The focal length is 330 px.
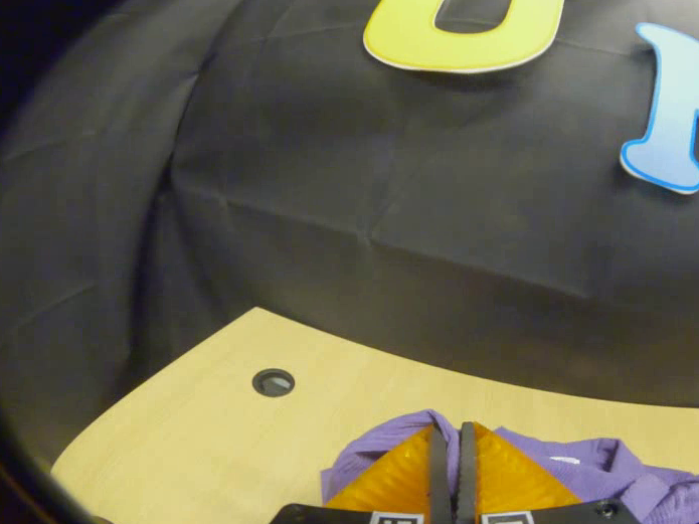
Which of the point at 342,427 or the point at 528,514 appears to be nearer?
the point at 528,514

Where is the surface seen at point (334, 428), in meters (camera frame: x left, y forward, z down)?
(0.031, 0.324, 0.212)

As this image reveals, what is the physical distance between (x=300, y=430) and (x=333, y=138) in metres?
0.393

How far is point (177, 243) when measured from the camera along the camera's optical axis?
2.121ft

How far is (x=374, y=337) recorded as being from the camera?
1.520ft

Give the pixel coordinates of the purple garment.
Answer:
(664, 503)

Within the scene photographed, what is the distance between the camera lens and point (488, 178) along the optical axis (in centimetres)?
31.5

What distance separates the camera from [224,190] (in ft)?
1.696

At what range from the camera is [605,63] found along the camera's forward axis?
200mm

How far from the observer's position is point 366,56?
0.340 metres

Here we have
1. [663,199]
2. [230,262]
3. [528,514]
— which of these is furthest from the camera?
[230,262]

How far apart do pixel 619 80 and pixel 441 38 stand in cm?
20.9

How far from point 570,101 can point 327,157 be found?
297mm

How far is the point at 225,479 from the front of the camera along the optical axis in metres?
0.240

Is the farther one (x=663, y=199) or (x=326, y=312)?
(x=326, y=312)

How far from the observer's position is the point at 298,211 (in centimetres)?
44.6

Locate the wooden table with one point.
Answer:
(211,473)

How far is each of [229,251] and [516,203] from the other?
0.474 metres

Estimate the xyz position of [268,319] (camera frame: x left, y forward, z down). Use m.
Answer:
(0.146, 0.540, 0.107)
